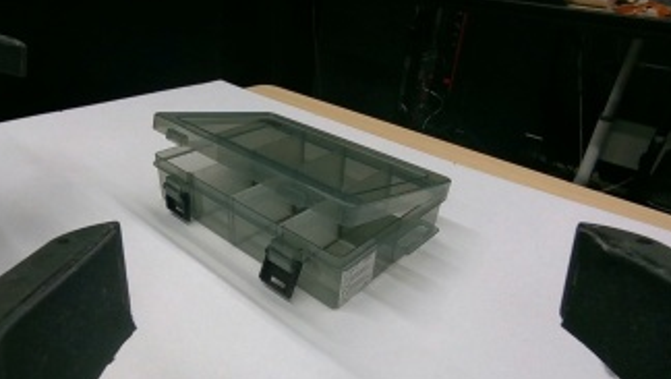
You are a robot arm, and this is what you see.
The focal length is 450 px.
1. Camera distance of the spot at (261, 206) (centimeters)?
I'd estimate 33.3 cm.
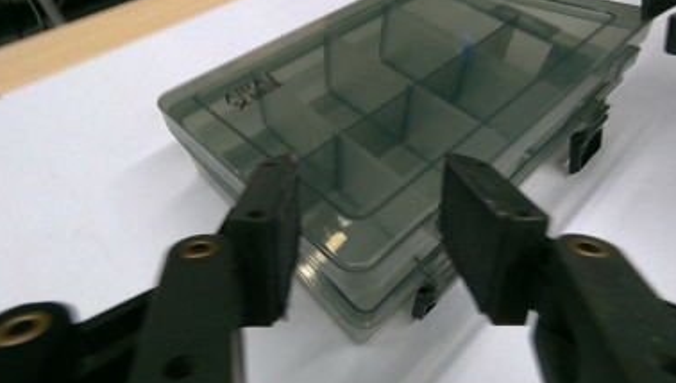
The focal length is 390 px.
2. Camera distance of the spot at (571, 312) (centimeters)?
I'd estimate 6.0 cm.
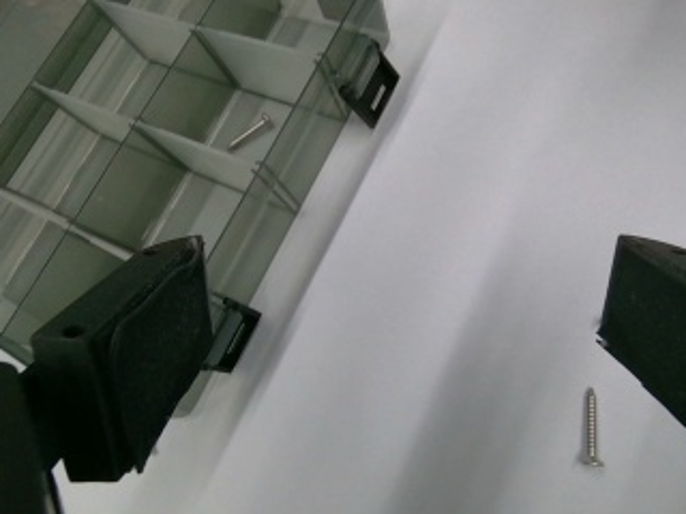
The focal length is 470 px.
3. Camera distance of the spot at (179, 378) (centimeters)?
I'd estimate 8.4 cm.
